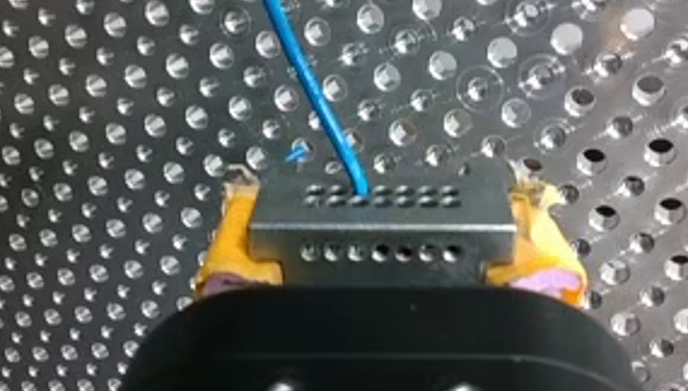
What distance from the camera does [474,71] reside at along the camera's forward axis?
230 millimetres

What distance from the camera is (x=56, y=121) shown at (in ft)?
1.022

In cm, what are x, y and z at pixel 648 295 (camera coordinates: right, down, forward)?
(10.3, 3.4, 24.1)

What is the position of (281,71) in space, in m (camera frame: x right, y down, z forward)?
(-0.022, -0.044, 0.256)

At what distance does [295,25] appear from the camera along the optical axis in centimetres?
24.7

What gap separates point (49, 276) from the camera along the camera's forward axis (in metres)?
0.348

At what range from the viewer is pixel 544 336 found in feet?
0.265

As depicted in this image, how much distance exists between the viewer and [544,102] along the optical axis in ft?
0.740

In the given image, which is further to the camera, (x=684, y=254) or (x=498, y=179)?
(x=684, y=254)

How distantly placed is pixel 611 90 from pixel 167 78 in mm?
160

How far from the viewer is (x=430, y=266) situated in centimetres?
12.0

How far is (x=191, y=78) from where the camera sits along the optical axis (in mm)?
272

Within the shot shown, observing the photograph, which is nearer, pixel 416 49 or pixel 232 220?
pixel 232 220

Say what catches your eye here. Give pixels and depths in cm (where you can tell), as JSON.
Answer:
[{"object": "connector", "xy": [382, 223], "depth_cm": 11.8}, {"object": "blue cable", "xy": [286, 39]}]

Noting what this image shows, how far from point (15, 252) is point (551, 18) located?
0.879ft

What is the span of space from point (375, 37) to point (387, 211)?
13.0 centimetres

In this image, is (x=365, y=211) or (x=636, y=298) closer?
(x=365, y=211)

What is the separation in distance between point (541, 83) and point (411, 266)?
0.124 meters
